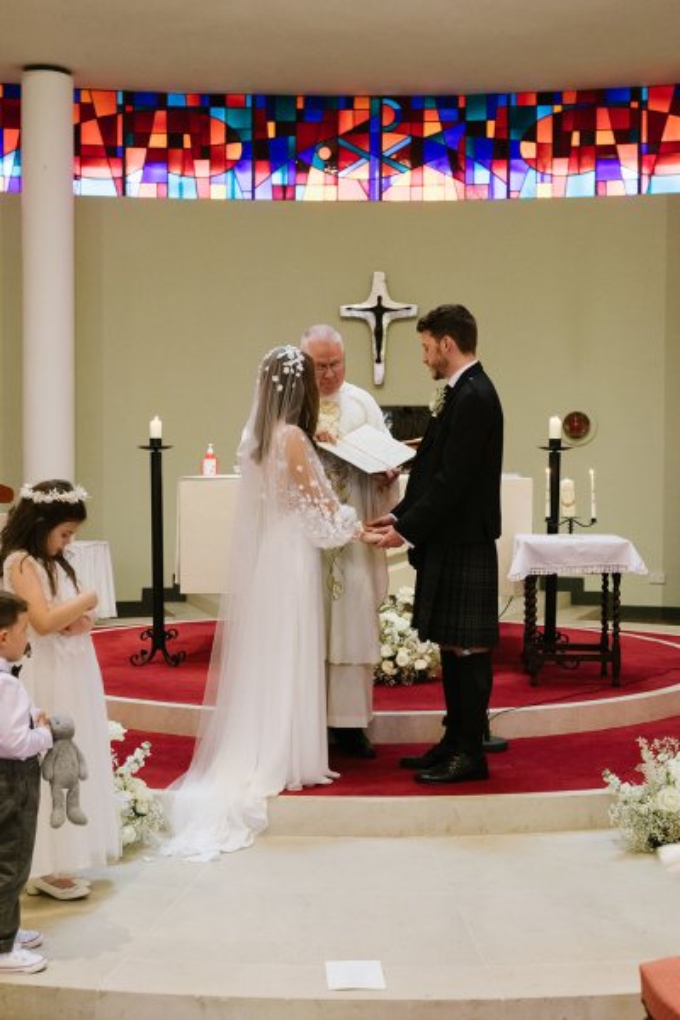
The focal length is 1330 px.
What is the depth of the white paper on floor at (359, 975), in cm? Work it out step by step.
Edge pixels: (325, 975), (384, 974)
Real size ≈ 16.4 cm
Size in pixels = √((384 - 325)² + (975 - 974)²) = 59 px
Depth = focal length · real size / size in pixels = 1330 · 16.4 / 59 = 369.7 cm
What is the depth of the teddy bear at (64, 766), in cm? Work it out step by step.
Edge pixels: (59, 717), (59, 828)
Real size ≈ 31.8 cm
Size in pixels = 828 - 717 = 111 px
Depth = focal length · real size / size in pixels = 1330 · 31.8 / 111 = 381.0 cm
